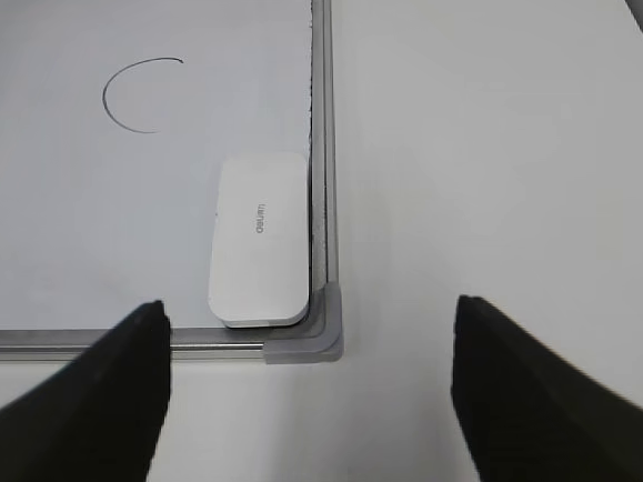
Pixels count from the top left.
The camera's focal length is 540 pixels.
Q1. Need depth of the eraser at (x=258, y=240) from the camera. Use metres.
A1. 0.354 metres.

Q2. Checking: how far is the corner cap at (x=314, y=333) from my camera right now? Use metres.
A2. Its depth is about 0.336 metres.

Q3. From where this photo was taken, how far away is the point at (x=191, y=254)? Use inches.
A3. 14.8 inches.

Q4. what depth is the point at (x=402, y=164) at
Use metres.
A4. About 0.421 metres.

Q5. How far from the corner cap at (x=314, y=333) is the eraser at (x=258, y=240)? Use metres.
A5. Approximately 0.071 metres.

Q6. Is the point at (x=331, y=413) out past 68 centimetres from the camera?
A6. nope

